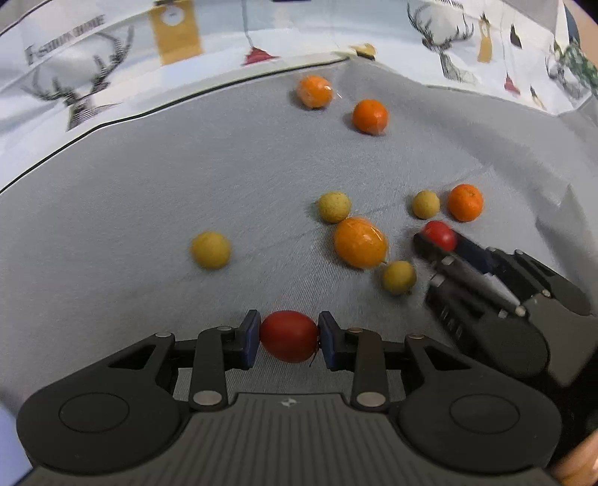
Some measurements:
(1) I'm trying to tell which is farther from the camera, the grey cloth seen at x=149, y=209 or the surface at x=488, y=354. Tell me briefly.
Solution: It's the grey cloth seen at x=149, y=209.
(2) Quick one: the surface at x=320, y=271 or the red tomato seen at x=289, y=336, which is farther out from the camera? Tell me briefly.
Solution: the surface at x=320, y=271
(3) the depth at the surface at x=183, y=31? Tell me briefly.
Solution: Approximately 10.8 in.
(4) Would you say the surface at x=365, y=279 is behind the surface at x=379, y=347, depth-wise, from the camera's view?
Solution: yes
(5) Which is at less depth: the surface at x=485, y=175 or the surface at x=258, y=218? Tell me briefly.
Solution: Should be the surface at x=258, y=218.
(6) How far would I have to move to get from the red tomato seen at x=289, y=336 to the grey cloth seen at x=149, y=209 in a straight line? Tell me briefly.
Solution: Roughly 6.5 in.
